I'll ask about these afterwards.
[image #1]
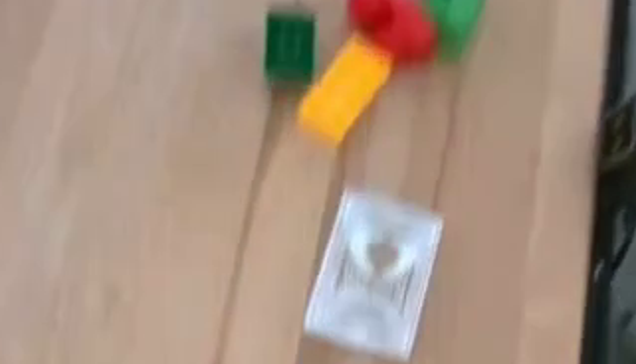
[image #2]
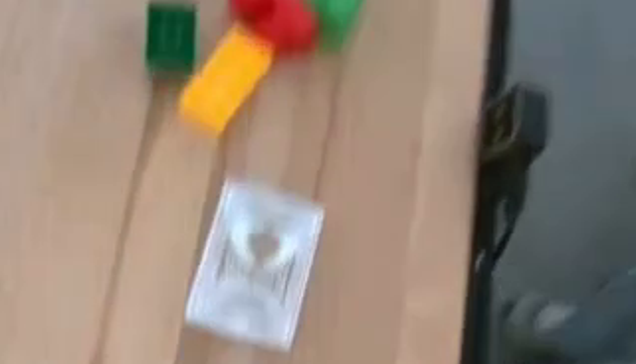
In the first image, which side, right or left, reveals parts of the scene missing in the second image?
Left.
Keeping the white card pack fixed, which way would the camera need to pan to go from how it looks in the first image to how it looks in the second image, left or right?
Right.
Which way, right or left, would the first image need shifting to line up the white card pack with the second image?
Left.
